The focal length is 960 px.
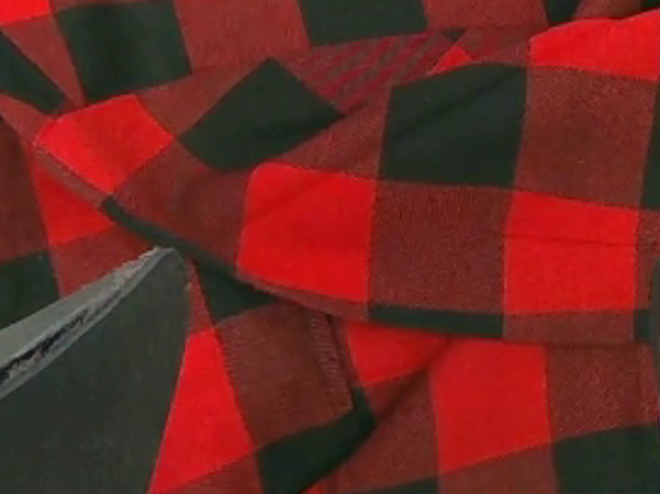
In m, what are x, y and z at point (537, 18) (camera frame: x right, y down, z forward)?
(0.064, -0.071, 0.290)

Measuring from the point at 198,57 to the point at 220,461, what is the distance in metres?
0.118

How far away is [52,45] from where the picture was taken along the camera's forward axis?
0.943ft

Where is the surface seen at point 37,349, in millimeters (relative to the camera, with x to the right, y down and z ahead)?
(-31, 11, 107)

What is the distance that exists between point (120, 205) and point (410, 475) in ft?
0.360

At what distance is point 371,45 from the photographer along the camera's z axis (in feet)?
0.955

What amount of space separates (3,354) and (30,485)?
14 mm

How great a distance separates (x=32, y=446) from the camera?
102 millimetres

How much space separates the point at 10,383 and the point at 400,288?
17.9 cm

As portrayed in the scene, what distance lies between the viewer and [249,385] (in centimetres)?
28.2

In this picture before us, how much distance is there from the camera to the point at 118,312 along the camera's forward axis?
4.89 inches

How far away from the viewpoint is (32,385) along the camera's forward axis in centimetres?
10.1

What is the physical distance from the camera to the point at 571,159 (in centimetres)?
26.3

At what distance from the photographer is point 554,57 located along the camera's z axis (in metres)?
0.260

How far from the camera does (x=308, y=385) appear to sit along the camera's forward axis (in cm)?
28.3

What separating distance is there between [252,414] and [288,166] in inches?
2.82

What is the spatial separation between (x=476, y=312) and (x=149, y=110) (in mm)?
112

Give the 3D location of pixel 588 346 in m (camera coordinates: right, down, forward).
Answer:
(0.075, 0.029, 0.273)
